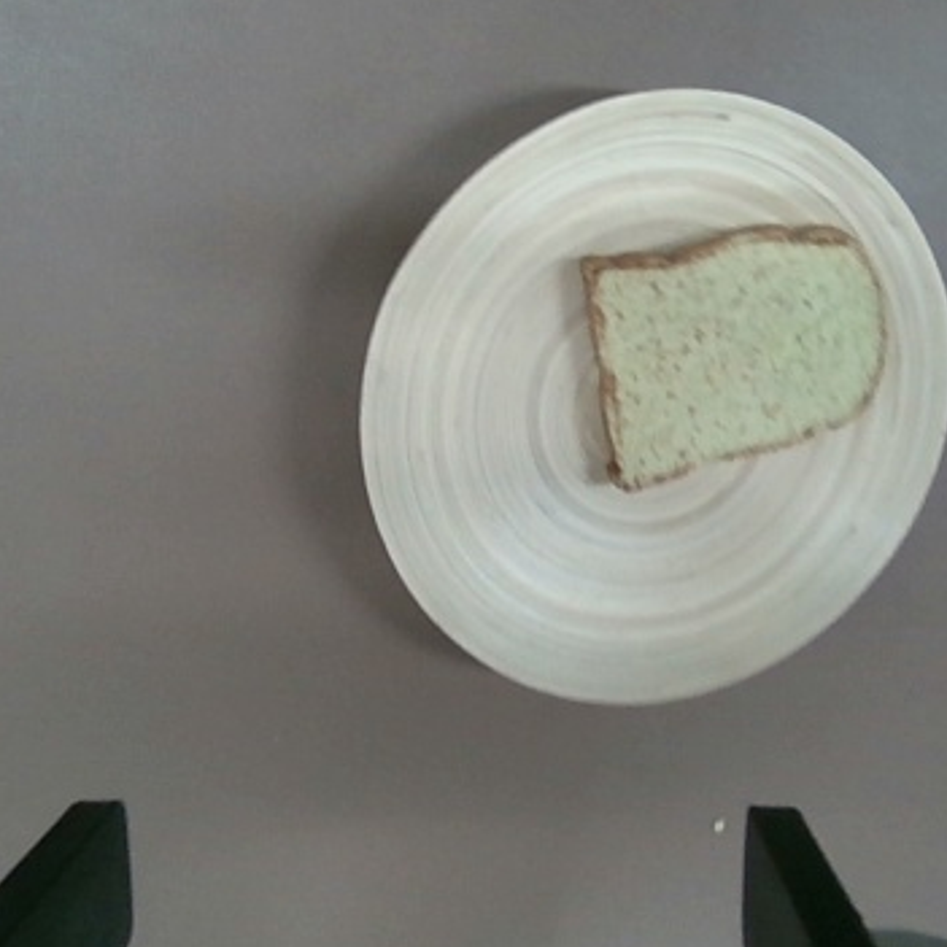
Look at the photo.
What's the minimum gripper opening that fits around the plate?
[a] 11.8 inches
[b] 5.9 inches
[c] 8.3 inches
[d] 16.8 inches
-> a
What's the minimum gripper opening that fits around the bread @ <743, 338>?
[a] 5.6 inches
[b] 3.9 inches
-> a
Quick one: depth of the bread @ <743, 338>?
[a] 70.3 inches
[b] 10.6 inches
[c] 20.0 inches
[d] 37.5 inches
-> c
How far into the scene is the plate, counting from the camera?
[a] 66.9 inches
[b] 117.8 inches
[c] 21.5 inches
[d] 37.9 inches
-> c
Now find how far the plate @ <597, 594> is from the bread @ <743, 338>.
[a] 1.4 inches
[b] 2.9 inches
[c] 5.9 inches
-> c
